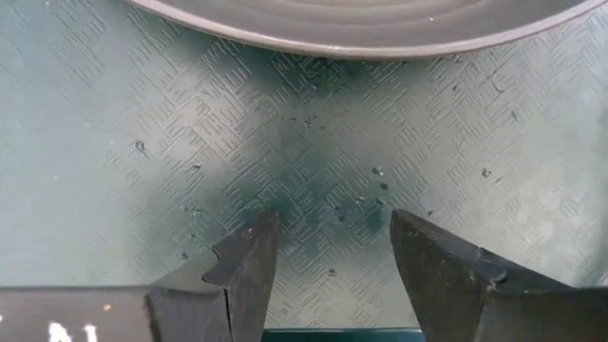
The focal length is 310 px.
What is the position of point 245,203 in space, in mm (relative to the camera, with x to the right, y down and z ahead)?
(-22, 11, 112)

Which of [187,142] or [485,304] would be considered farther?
[187,142]

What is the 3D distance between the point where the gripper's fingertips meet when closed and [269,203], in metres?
0.025

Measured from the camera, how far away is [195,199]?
110 mm

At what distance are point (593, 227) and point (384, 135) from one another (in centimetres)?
9.4

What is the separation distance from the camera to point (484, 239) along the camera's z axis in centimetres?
11.9

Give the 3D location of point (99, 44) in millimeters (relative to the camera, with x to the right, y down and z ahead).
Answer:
(-70, -44, 103)

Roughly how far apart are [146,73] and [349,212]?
0.087 meters

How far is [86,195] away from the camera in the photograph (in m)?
0.106

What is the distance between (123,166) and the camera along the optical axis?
10.7 centimetres

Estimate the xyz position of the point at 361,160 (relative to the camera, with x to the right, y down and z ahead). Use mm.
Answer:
(20, -5, 114)

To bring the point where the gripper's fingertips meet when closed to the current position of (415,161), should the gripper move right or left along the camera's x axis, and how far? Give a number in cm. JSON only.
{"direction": "right", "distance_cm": 3.1}

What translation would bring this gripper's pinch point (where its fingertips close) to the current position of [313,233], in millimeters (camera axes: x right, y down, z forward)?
(-8, 3, 5)

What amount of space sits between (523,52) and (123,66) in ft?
0.479

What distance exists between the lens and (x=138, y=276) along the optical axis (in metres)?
0.110

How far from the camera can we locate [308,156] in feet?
0.368

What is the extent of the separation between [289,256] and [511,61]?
0.112 m

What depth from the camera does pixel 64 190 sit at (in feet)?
0.344

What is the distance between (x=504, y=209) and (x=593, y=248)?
41 mm

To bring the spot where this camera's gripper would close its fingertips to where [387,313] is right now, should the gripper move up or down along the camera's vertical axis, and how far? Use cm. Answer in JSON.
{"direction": "down", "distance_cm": 3.4}

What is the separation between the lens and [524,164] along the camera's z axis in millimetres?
119

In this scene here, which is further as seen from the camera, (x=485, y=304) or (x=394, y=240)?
(x=394, y=240)

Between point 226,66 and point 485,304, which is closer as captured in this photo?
point 485,304

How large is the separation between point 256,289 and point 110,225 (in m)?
0.064

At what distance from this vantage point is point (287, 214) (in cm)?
11.4
